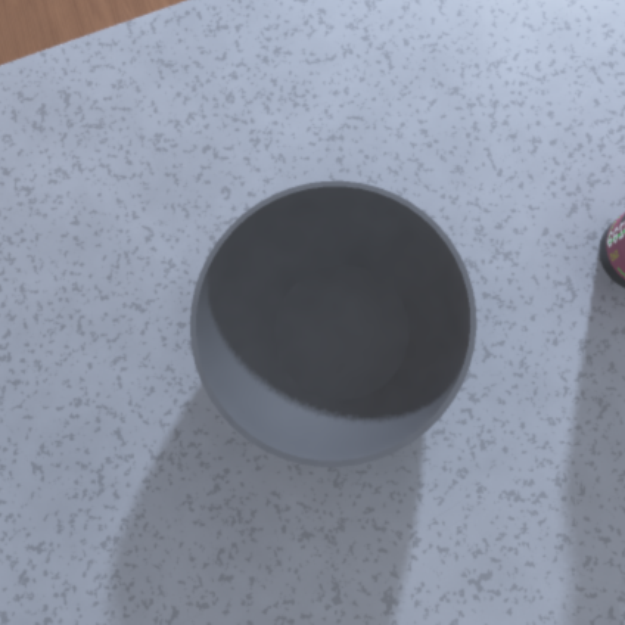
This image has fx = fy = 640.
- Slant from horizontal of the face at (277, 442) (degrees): 81
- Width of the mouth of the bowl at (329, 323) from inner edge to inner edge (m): 0.15
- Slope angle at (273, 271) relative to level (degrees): 50
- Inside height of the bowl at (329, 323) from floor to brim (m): 0.07
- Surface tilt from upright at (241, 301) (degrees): 32
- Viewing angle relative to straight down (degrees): 11
